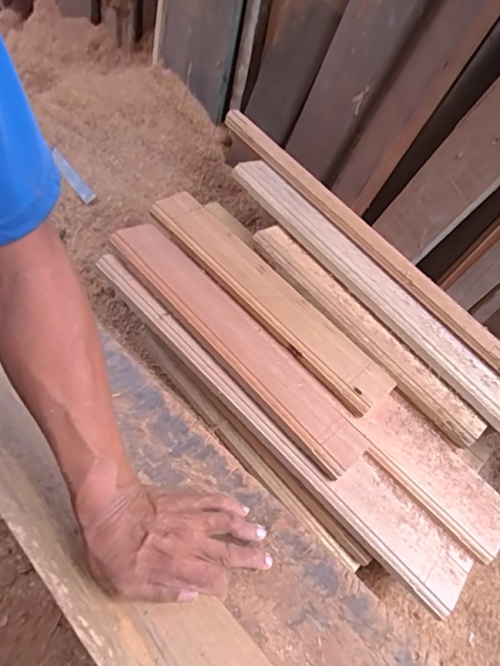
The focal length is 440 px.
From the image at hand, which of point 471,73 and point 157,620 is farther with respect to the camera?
point 471,73

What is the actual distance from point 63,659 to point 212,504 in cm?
73.1

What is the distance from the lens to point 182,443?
1.744ft

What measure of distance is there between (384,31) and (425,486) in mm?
730

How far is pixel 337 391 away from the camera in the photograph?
0.665 metres

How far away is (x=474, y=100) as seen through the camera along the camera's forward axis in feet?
2.181

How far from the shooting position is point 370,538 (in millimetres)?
559

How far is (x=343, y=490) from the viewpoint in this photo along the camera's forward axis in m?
0.592

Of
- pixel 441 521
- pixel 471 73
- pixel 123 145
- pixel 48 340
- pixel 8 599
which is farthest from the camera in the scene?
pixel 123 145

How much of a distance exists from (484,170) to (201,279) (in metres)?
0.469

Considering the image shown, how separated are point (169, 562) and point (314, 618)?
0.154 meters

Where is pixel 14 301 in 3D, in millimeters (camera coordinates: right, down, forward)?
(-168, -19, 347)

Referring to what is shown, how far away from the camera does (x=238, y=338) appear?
0.670 m

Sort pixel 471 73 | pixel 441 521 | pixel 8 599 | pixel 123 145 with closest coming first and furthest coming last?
pixel 441 521 < pixel 471 73 < pixel 8 599 < pixel 123 145

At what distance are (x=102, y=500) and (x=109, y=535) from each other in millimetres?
32

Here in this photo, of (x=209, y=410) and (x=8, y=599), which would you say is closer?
(x=209, y=410)

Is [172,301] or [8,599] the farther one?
[8,599]

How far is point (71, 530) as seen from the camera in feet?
1.438

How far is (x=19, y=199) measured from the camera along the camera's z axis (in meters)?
0.308

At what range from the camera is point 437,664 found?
1.187 ft

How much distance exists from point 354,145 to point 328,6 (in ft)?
0.732

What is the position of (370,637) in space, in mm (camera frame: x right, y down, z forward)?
(115, 293, 381)

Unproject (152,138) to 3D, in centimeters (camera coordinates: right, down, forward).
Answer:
(-23.1, -47.1, 119.1)
